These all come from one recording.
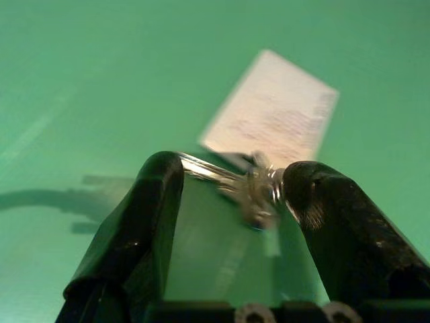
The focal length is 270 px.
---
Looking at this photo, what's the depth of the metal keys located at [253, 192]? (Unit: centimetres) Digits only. 11.4
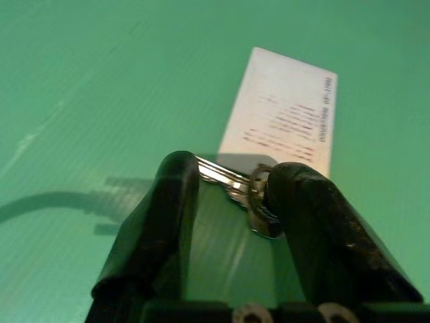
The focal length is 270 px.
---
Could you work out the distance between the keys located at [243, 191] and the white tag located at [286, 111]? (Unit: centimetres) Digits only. 5.0
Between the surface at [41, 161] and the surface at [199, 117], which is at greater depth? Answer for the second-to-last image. surface at [199, 117]
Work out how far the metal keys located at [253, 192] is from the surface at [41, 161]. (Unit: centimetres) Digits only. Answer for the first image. 8.5
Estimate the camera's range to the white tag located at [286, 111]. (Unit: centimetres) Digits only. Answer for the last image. 13.6
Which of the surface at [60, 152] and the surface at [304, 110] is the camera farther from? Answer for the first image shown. surface at [304, 110]
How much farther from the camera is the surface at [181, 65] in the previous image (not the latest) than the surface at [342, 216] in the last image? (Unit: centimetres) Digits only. 7.5
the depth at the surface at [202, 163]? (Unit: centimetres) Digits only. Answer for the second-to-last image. 11.9
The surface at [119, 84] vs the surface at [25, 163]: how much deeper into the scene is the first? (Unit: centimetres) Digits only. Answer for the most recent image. 2.6
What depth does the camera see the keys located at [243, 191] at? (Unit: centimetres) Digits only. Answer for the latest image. 11.1
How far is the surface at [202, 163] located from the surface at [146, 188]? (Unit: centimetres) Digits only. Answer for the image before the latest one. 4.6
